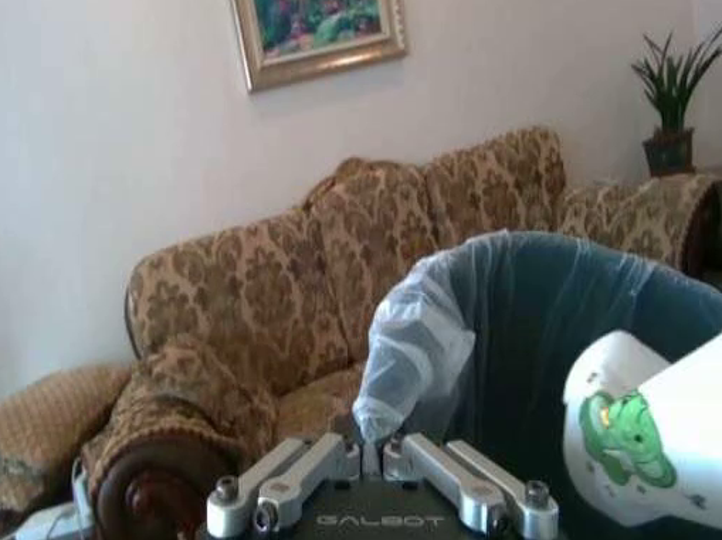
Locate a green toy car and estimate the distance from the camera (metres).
This image doesn't seem to have a green toy car in it.
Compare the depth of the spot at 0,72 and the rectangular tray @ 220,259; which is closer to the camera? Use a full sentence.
I can't see the rectangular tray here.
The spot at 688,68 is it farther from camera than the bin @ 549,342? (yes/no)
Yes
